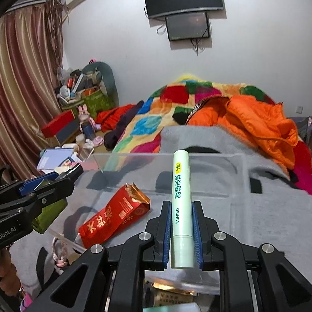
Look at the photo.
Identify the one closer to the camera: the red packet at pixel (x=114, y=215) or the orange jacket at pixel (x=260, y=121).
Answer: red packet
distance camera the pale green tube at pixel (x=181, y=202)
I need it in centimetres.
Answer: 10.9
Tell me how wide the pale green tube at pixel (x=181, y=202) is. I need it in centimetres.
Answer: 1.4
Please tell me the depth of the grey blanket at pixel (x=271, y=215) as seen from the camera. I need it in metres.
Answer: 0.190
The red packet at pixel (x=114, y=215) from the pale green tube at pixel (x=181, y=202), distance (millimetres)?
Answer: 152
